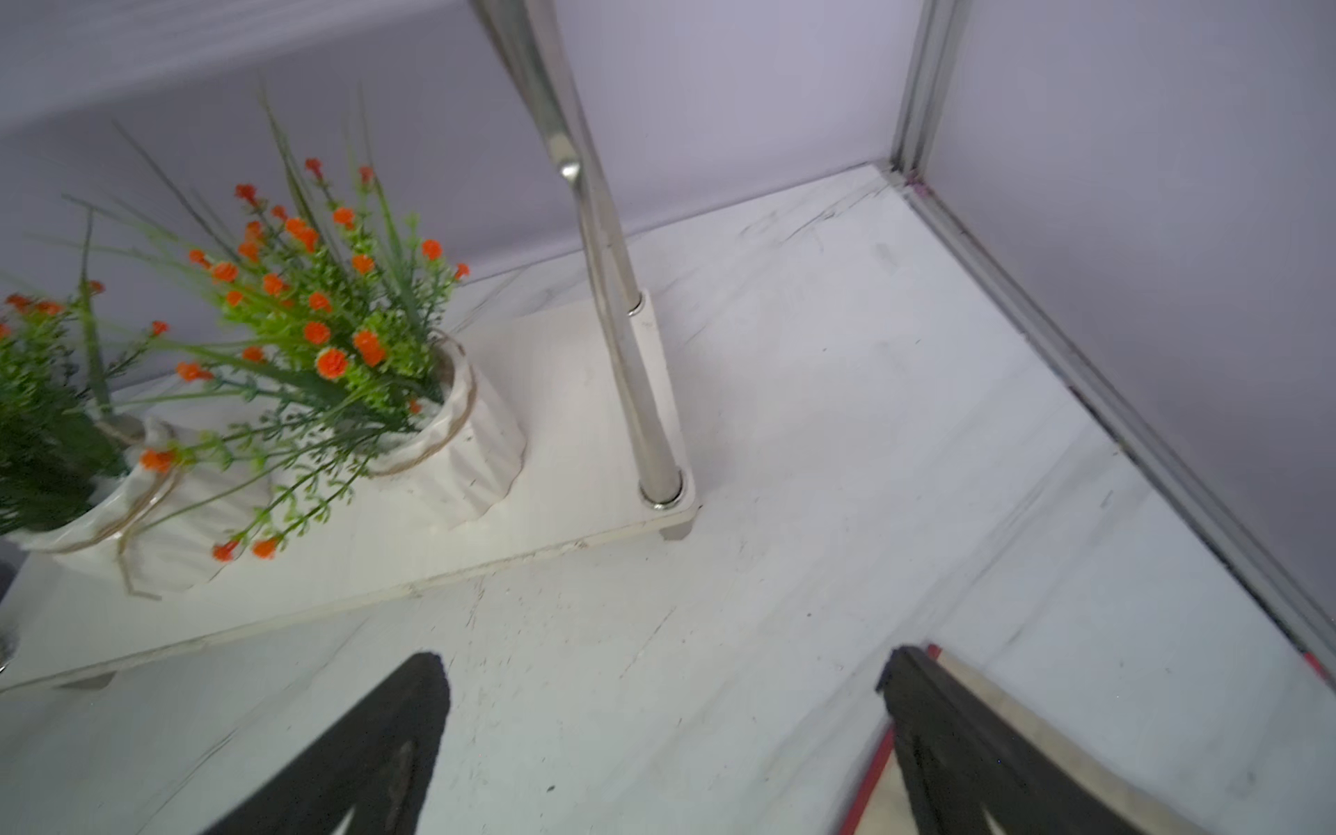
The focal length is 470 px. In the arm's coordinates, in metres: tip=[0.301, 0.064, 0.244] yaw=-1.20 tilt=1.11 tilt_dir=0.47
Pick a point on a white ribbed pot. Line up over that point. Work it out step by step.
White ribbed pot: pixel (456, 465)
Spot straight below the gripper: (733, 745)
Offset right in the picture ≈ -0.143 m
Offset up in the picture ≈ 0.120 m
Picture right, in the arm's axes = (cos(yaw), sin(yaw)) = (cos(-1.20), sin(-1.20)) = (0.362, -0.932)
Picture up, in the arm's axes = (-sin(yaw), cos(yaw)) = (0.932, 0.362)
Move = offset right * picture right + offset up * picture up = -0.143 * (0.362, -0.932) + 0.120 * (0.932, 0.362) = (0.060, 0.177) m
Target = tip + move = (0.301, 0.064) + (0.060, 0.177) = (0.361, 0.241) m
Length of the move = sqrt(0.060^2 + 0.177^2) = 0.187 m
Already lined up (within 0.02 m)? 0.187 >= 0.02, so no
